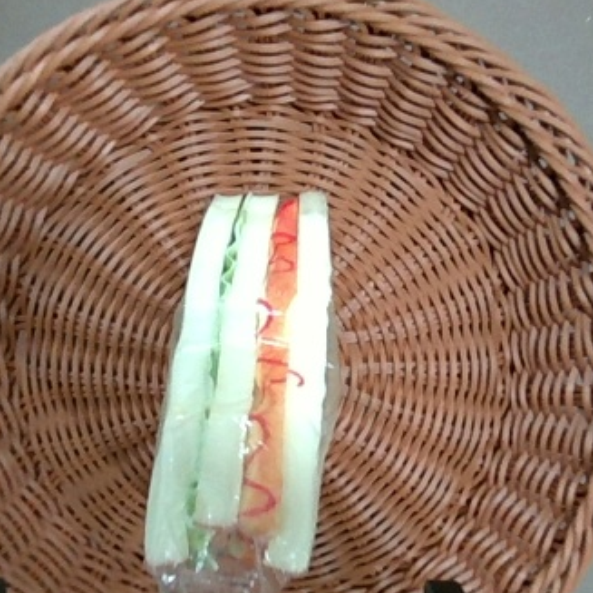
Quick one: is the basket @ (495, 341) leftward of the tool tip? No.
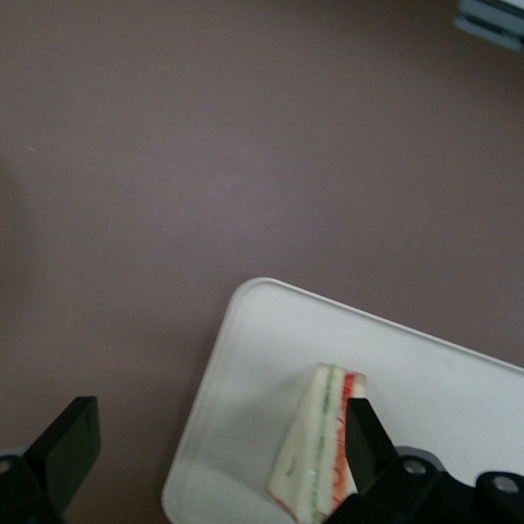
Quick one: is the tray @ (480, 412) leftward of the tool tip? No.
